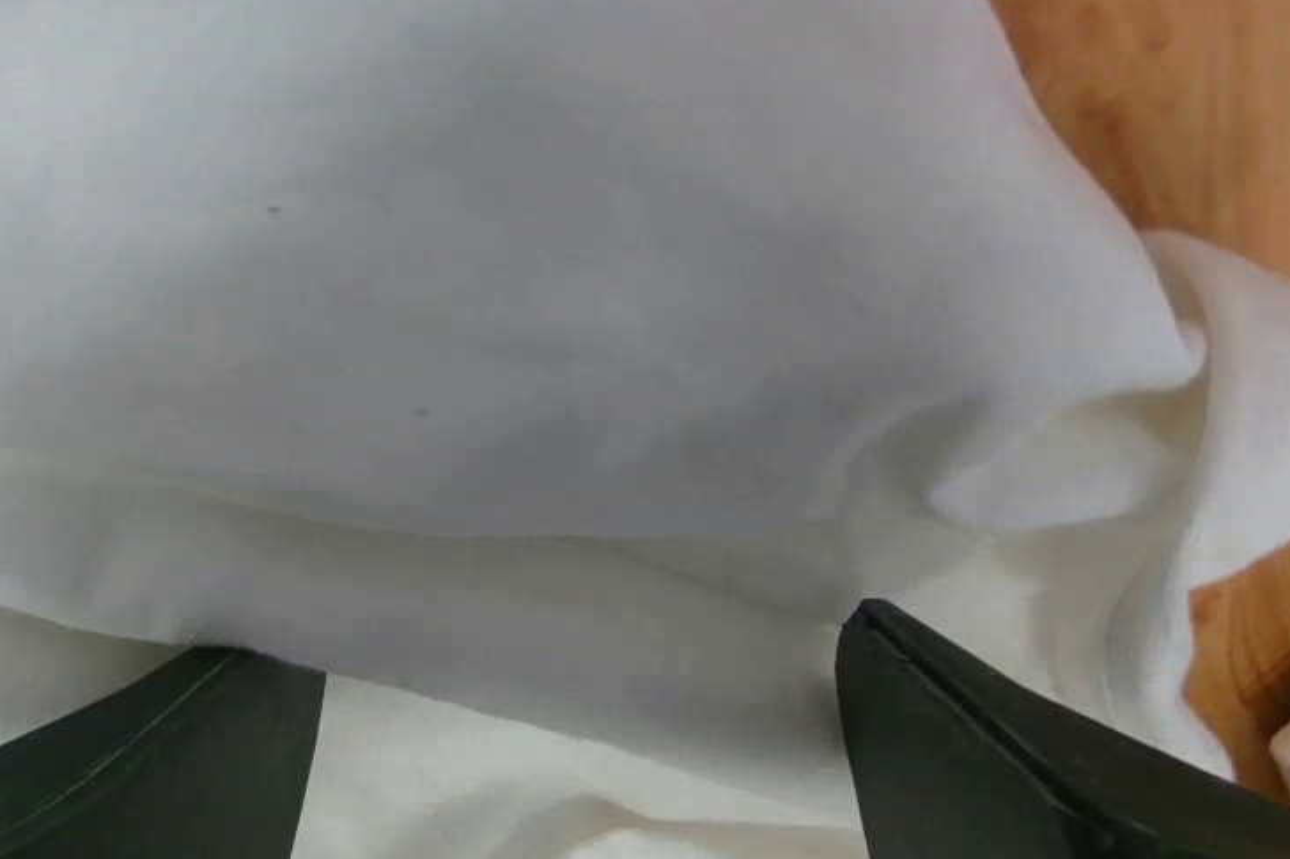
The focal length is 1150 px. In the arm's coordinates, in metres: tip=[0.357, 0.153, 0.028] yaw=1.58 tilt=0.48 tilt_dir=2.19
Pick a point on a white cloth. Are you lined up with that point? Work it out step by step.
White cloth: at (417, 271)
Spot straight below the gripper: (574, 618)
Gap right in the image ≈ -0.014 m
Gap up in the image ≈ 0.047 m
Image right, in the arm's axes = (cos(yaw), sin(yaw)) = (cos(1.58), sin(1.58)) = (-0.009, 1.000)
Image up, in the arm's axes = (-sin(yaw), cos(yaw)) = (-1.000, -0.009)
Move = gap right * image right + gap up * image up = -0.014 * (-0.009, 1.000) + 0.047 * (-1.000, -0.009) = (-0.047, -0.014) m
Target = tip + move = (0.357, 0.153) + (-0.047, -0.014) = (0.310, 0.139) m
Distance to move = sqrt((-0.047)^2 + (-0.014)^2) = 0.049 m
Lined up (within 0.02 m)? 0.049 >= 0.02, so no
